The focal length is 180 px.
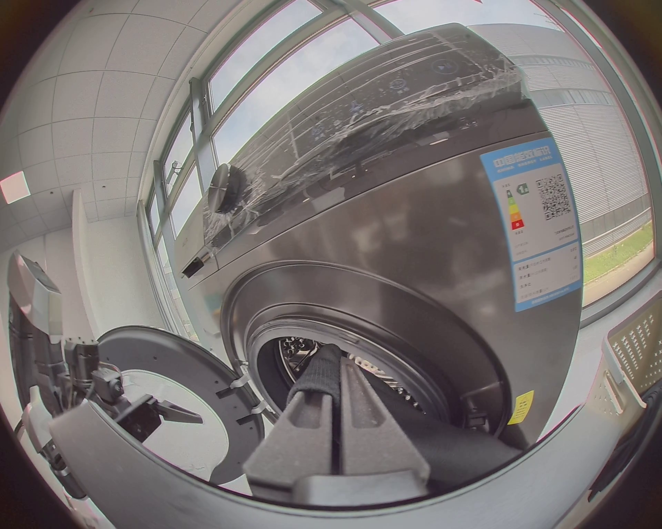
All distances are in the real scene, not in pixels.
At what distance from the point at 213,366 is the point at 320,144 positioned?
38.9 cm

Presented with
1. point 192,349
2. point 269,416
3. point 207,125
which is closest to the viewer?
point 192,349

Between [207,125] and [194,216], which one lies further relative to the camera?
[207,125]

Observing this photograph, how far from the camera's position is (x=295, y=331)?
19.1 cm

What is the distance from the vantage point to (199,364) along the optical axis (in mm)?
260

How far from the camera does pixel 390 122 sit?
9.5 centimetres

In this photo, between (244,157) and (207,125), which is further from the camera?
(207,125)

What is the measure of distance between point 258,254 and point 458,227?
18.0 centimetres

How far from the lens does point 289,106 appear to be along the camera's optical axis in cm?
13.4

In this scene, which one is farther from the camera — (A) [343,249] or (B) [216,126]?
(B) [216,126]

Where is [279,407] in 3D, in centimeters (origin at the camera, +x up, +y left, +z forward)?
(-28.8, 10.1, 29.0)

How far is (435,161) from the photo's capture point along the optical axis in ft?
0.31

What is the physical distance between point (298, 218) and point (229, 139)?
60.93 inches

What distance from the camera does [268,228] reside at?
6.55 inches

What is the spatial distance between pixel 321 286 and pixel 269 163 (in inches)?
4.94

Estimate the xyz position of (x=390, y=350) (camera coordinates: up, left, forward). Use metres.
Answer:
(-0.079, -0.054, 0.149)

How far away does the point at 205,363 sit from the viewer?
0.873 feet

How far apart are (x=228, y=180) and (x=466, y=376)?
30.1cm

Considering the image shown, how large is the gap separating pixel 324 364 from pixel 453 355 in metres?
0.12

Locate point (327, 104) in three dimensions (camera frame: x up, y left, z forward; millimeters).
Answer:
(127, 2, 114)

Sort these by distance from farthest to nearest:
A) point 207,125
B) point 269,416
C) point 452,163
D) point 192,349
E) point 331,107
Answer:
point 207,125, point 269,416, point 192,349, point 331,107, point 452,163

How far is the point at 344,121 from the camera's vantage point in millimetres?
108

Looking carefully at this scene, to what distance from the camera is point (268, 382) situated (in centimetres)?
29.4
